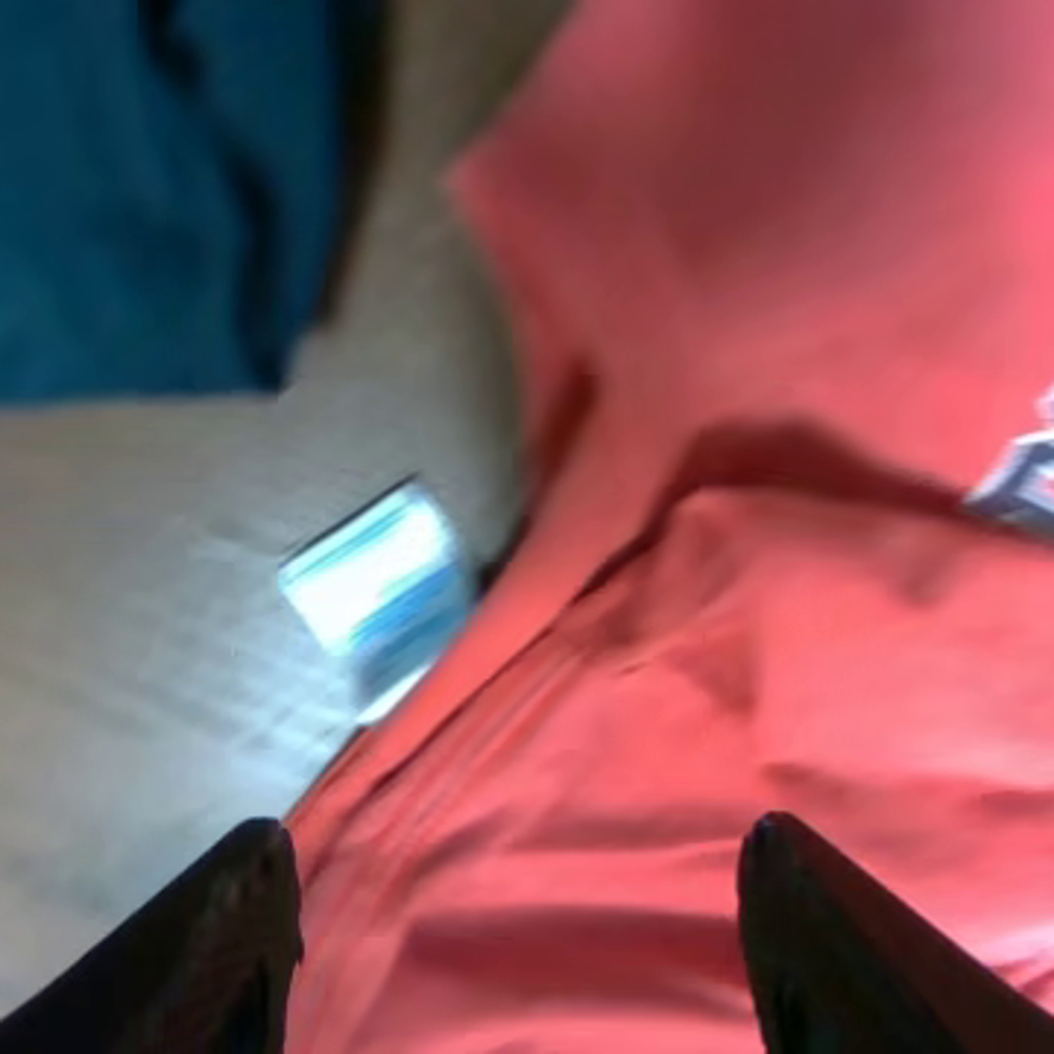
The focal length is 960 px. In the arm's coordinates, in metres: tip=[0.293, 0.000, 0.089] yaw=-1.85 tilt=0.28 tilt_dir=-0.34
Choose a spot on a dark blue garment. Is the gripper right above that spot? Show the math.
Dark blue garment: pixel (80, 250)
Spot straight below the gripper: (507, 634)
Error right in the picture ≈ -0.066 m
Error up in the picture ≈ 0.065 m
Picture right, in the arm's axes = (cos(yaw), sin(yaw)) = (cos(-1.85), sin(-1.85)) = (-0.276, -0.961)
Picture up, in the arm's axes = (-sin(yaw), cos(yaw)) = (0.961, -0.276)
Move = error right × picture right + error up × picture up = -0.066 × (-0.276, -0.961) + 0.065 × (0.961, -0.276) = (0.081, 0.045) m
Target = tip + move = (0.293, 0.000) + (0.081, 0.045) = (0.374, 0.045) m
Distance to move = √(0.081² + 0.045²) = 0.093 m
Lined up (within 0.02 m)? 0.093 ≥ 0.02, so no
